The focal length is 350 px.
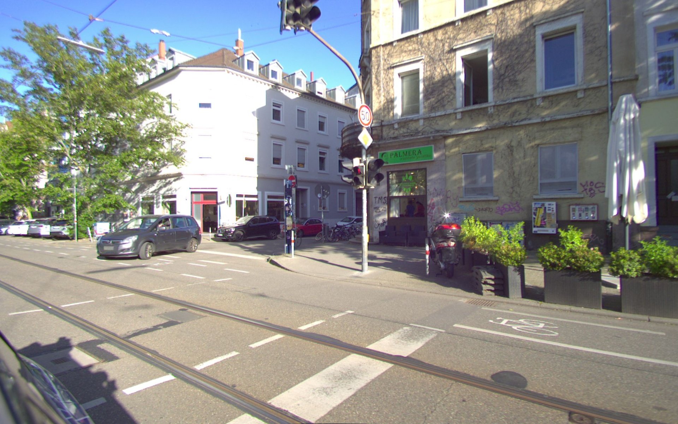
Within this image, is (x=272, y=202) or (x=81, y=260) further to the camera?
(x=272, y=202)

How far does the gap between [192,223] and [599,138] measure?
50.6 ft

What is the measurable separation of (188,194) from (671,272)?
84.8ft

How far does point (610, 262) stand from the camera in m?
5.71

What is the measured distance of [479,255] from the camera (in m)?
8.09

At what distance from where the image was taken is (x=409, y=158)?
1460cm

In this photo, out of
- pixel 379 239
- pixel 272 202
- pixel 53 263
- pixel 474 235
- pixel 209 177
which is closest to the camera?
pixel 474 235

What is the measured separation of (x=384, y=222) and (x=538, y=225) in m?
5.81

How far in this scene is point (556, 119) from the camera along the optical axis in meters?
11.7

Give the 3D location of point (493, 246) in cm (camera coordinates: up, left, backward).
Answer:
(-77, -356, -782)

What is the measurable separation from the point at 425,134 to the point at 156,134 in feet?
58.2

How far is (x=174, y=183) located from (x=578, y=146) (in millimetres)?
25020

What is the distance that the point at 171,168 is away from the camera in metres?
26.7

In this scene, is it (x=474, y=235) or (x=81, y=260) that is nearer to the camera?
(x=474, y=235)

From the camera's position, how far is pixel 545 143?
39.4ft

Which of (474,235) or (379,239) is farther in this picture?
(379,239)

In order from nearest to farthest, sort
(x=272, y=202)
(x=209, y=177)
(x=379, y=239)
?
(x=379, y=239) → (x=209, y=177) → (x=272, y=202)

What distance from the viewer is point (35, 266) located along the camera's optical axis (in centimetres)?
1148

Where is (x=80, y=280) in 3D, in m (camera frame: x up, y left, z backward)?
(-1.64, 6.16, -8.57)

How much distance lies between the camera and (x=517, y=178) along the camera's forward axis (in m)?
12.4

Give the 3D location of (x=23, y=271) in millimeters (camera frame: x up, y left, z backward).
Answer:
(-1721, 9087, -10316)

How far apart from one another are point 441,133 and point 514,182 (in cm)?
318

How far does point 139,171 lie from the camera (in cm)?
2994
